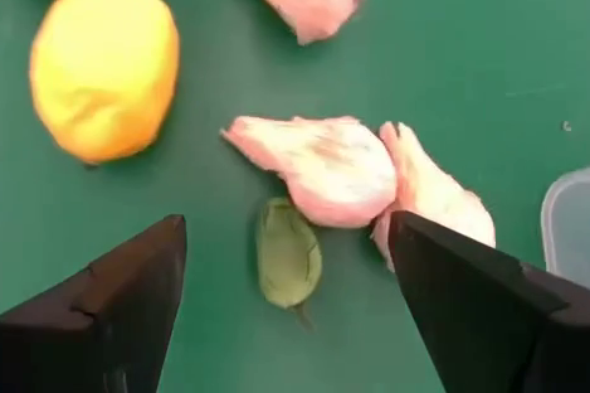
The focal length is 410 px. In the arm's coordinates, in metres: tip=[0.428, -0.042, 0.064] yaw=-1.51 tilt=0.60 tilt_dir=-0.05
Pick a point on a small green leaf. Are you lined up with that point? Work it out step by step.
Small green leaf: pixel (288, 255)
Going straight down, the gripper lands at: (253, 246)
Gap right in the picture ≈ 0.014 m
Gap up in the picture ≈ -0.004 m
Picture right, in the arm's axes = (cos(yaw), sin(yaw)) = (cos(-1.51), sin(-1.51)) = (0.061, -0.998)
Picture up, in the arm's axes = (-sin(yaw), cos(yaw)) = (0.998, 0.061)
Move = gap right × picture right + gap up × picture up = 0.014 × (0.061, -0.998) + (-0.004) × (0.998, 0.061) = (-0.003, -0.014) m
Target = tip + move = (0.428, -0.042) + (-0.003, -0.014) = (0.425, -0.056) m
Length of the move = √((-0.003)² + (-0.014)²) = 0.014 m
Lined up (within 0.02 m)? 0.014 < 0.02, so yes
